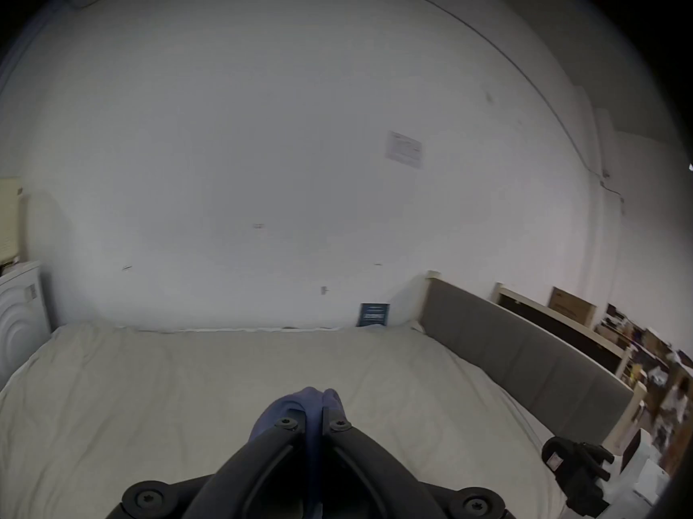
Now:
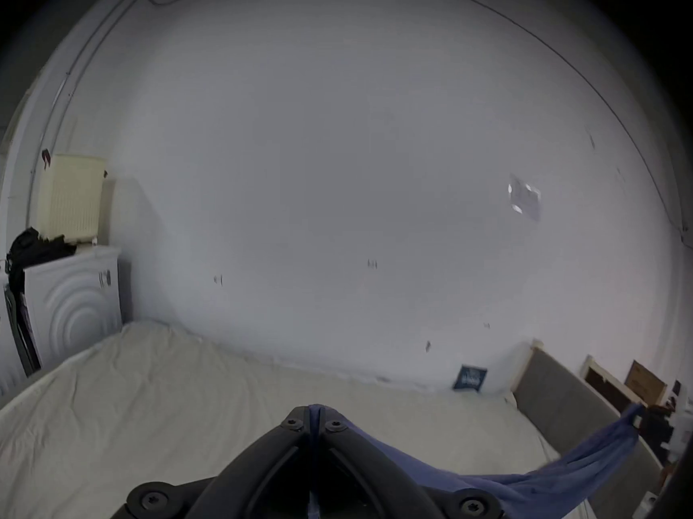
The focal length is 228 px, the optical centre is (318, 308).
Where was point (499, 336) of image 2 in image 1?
[393, 272]
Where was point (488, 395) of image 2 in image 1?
[394, 326]
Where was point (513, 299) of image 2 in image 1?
[399, 238]
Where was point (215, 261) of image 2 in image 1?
[122, 250]
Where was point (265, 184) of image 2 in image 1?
[157, 172]
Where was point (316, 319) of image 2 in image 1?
[217, 284]
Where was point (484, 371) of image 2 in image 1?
[386, 305]
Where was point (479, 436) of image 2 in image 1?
[385, 359]
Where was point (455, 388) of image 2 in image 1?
[360, 325]
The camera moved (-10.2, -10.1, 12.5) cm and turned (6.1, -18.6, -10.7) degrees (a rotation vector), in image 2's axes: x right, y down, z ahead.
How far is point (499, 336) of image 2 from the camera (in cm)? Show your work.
Match in image 1: (393, 272)
Lens distortion: too large to triangulate
Estimated depth: about 88.3 cm
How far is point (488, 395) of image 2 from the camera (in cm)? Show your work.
Match in image 1: (394, 326)
Lens distortion: too large to triangulate
Estimated depth: about 89.7 cm
